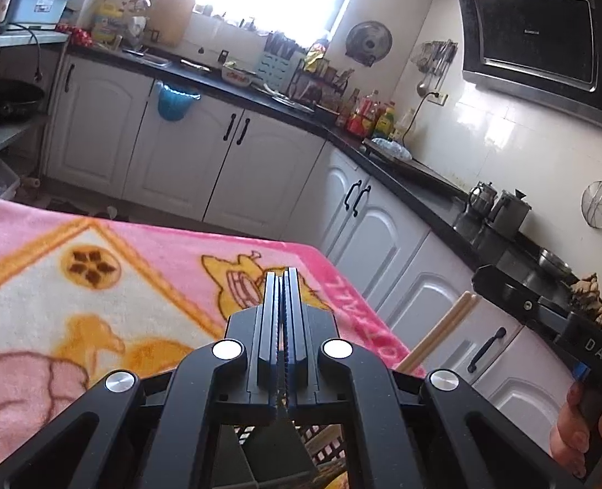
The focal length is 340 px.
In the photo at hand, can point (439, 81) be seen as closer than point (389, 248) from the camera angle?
No

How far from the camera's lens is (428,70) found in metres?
1.75

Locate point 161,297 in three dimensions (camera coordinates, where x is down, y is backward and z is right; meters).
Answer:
(0.075, -0.431, -0.186)

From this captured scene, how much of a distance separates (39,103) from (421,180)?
1521 mm

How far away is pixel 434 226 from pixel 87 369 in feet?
2.73

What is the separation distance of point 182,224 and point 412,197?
1096 mm

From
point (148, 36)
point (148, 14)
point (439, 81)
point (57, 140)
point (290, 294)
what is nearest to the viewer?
point (290, 294)

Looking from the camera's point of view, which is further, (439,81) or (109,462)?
(439,81)

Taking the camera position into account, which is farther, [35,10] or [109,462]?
[35,10]

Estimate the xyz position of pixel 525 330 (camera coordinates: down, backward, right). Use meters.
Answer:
(0.189, -0.574, 0.461)

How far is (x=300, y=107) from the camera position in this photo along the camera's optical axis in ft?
5.44

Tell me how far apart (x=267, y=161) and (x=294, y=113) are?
26.6cm

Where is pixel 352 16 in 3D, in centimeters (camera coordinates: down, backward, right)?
(-137.2, -172.6, 34.5)

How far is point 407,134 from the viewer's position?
1817mm

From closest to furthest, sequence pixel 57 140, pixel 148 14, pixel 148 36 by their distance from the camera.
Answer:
pixel 57 140 → pixel 148 14 → pixel 148 36

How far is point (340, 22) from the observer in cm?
173.4

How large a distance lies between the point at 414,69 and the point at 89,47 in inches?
72.00

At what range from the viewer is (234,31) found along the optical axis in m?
1.62

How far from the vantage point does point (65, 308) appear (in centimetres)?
32.6

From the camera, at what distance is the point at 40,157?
1138 mm

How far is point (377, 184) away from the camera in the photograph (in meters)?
1.15

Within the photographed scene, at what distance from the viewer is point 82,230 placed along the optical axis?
45.3 centimetres

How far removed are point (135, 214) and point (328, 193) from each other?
901mm
